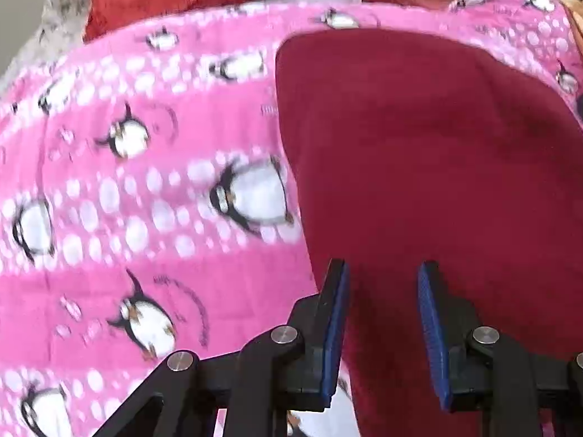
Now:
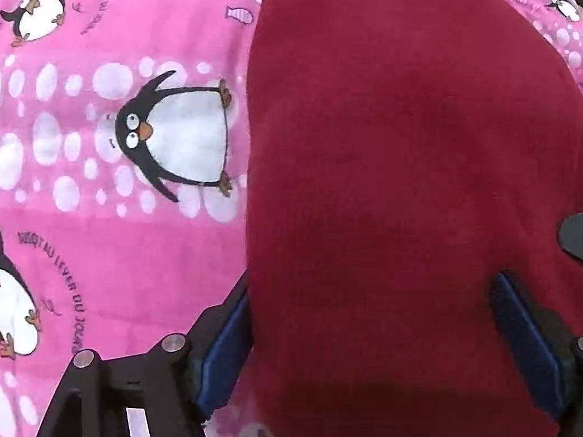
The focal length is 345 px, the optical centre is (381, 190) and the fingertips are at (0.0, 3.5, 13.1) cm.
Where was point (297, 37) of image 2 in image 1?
[306, 119]
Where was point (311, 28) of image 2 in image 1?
[312, 111]
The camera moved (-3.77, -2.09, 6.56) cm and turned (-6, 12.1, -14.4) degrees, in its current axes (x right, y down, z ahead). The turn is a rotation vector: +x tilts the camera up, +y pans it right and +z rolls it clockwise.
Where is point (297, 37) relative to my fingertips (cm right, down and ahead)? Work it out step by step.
Same point in image 1: (306, 119)
Lens distortion: too large to triangulate
Depth ≈ 11.4 cm
Right of the camera ≈ -3.1 cm
Down from the camera ≈ -5.5 cm
From the fingertips = (right, down, depth) - fingertips = (-3.1, -5.5, 11.4) - (0.0, 3.5, 13.1) = (-3.1, -9.0, -1.7) cm
If I closed now, would that point be between the fingertips? no
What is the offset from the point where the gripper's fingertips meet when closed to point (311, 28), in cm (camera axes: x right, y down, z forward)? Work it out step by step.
Same point in image 1: (312, 111)
Lens distortion: too large to triangulate
Depth ≈ 11.4 cm
Right of the camera ≈ -2.6 cm
Down from the camera ≈ -5.9 cm
From the fingertips = (right, down, depth) - fingertips = (-2.6, -5.9, 11.4) - (0.0, 3.5, 13.1) = (-2.6, -9.4, -1.7) cm
If I closed now, would that point be between the fingertips? no
